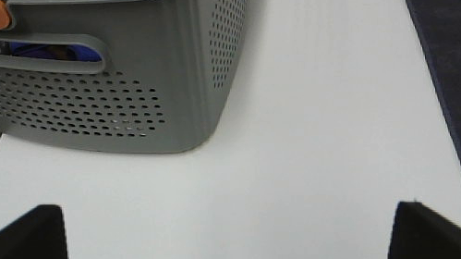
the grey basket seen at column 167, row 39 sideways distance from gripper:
3.8 centimetres left
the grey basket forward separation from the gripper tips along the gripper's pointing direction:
20.8 centimetres
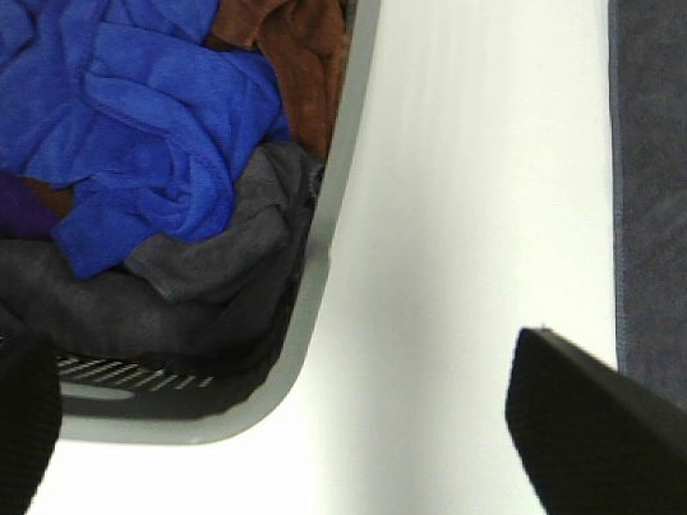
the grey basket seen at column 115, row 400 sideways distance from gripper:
7.2 centimetres left
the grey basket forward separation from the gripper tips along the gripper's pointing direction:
12.7 centimetres
